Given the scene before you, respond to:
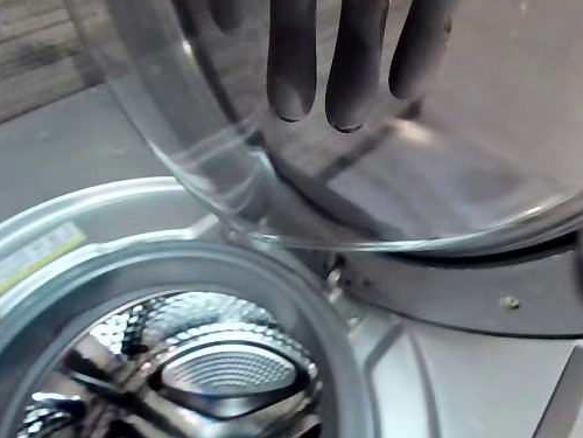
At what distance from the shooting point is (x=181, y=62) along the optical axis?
0.120 metres

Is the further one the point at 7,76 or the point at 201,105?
the point at 7,76

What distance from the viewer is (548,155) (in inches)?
6.70

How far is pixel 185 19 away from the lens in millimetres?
116

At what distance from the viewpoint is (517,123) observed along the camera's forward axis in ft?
0.595

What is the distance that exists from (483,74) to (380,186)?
0.097 meters

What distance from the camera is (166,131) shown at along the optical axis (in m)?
0.126

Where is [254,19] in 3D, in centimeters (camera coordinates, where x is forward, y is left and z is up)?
(13.0, 1.3, 7.1)

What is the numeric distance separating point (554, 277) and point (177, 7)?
0.132 metres

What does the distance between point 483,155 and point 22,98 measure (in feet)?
1.592

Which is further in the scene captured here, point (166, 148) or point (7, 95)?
point (7, 95)

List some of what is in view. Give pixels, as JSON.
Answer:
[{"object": "ribbed metal drum", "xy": [183, 419]}]

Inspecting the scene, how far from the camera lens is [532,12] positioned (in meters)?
0.173

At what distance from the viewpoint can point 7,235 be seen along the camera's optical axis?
0.320 meters

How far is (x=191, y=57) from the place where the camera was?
0.395 feet

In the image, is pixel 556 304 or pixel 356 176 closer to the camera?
pixel 556 304

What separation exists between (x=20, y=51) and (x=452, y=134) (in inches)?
18.49

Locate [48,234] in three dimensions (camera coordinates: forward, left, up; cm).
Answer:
(33.1, 23.1, -1.4)
